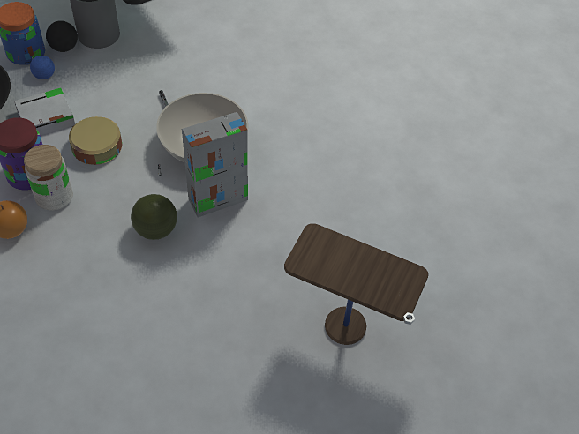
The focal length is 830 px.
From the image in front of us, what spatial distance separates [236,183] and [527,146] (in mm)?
535

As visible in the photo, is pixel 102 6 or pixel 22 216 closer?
pixel 22 216

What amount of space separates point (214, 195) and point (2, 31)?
0.51m

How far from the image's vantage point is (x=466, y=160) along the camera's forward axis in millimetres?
1447

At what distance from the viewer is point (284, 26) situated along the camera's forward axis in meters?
1.63

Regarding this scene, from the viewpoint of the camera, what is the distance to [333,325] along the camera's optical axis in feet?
4.05

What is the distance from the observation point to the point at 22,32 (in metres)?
1.48

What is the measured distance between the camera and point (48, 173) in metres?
1.27

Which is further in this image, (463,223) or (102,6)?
(102,6)

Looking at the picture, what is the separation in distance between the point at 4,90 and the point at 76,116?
5.18 inches

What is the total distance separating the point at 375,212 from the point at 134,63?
54.7 centimetres

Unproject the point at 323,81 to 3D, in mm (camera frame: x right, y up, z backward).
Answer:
(64, 254, -1547)

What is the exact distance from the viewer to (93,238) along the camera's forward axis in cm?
131.9

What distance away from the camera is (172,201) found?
4.489 feet

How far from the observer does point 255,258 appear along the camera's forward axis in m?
1.31

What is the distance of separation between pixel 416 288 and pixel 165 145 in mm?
510

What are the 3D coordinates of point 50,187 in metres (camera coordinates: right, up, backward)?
(-0.371, 0.046, -1.296)

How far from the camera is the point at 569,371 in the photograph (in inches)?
47.71

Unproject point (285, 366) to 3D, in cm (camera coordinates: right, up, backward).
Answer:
(-0.6, -21.7, -120.0)

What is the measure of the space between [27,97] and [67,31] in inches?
6.21
